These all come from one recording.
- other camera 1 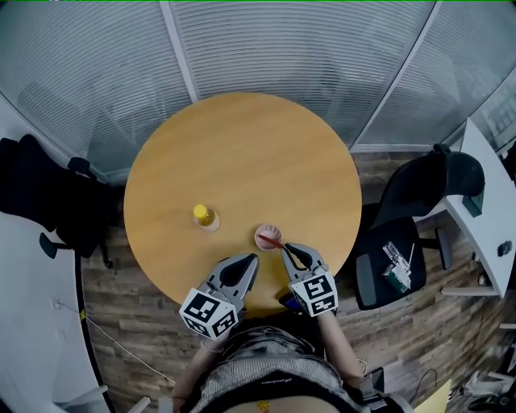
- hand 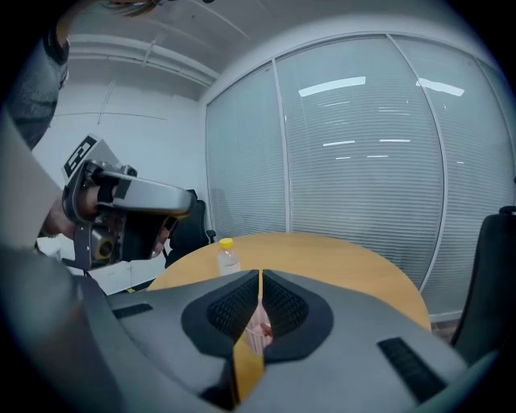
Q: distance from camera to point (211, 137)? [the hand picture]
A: About 1.41 metres.
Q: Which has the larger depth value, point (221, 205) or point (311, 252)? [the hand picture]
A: Point (221, 205).
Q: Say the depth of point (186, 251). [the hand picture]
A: About 1.29 metres.
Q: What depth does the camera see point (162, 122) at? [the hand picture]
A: About 1.19 metres.
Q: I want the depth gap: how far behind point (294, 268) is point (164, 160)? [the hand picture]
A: About 0.84 metres.
